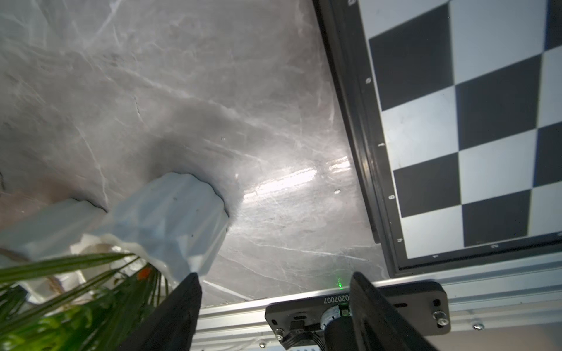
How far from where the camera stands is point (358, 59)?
0.103m

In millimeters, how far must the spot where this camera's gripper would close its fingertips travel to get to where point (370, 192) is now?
83

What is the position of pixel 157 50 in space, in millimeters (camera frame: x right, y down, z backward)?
(-89, -86, -150)

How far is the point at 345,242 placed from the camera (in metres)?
0.197

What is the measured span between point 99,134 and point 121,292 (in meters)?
0.139

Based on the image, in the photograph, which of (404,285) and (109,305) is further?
(404,285)

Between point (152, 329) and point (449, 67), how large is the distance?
163 mm

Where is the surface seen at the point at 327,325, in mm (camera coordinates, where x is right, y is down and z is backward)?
(59, 162, -221)

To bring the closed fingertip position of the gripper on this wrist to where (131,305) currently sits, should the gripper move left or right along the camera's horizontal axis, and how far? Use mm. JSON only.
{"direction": "left", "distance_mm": 90}

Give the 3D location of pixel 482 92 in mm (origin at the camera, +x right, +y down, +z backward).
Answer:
(107, -38, -101)

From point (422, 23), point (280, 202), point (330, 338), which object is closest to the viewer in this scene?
point (422, 23)

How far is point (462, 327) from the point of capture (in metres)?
0.222

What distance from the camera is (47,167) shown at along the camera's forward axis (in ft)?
0.692

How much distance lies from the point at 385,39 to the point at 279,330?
12.31 inches

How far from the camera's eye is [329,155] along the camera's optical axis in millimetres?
164

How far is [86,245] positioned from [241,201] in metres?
0.113

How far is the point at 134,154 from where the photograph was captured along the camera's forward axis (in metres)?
0.190

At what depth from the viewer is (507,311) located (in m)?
0.205

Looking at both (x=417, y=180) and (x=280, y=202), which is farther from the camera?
(x=280, y=202)

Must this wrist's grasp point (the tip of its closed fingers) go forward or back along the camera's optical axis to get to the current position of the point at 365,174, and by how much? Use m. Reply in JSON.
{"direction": "forward", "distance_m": 0.034}

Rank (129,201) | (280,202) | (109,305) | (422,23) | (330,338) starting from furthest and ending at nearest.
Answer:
(330,338), (280,202), (129,201), (109,305), (422,23)

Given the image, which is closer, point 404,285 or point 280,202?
point 280,202

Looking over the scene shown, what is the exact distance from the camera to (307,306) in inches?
9.25

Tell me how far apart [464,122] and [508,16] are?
0.045 metres

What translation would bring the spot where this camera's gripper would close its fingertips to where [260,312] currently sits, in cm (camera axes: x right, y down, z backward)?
(-2.0, 12.3, -16.5)

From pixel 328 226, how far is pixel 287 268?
71 mm

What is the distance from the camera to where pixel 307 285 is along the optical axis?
8.99 inches
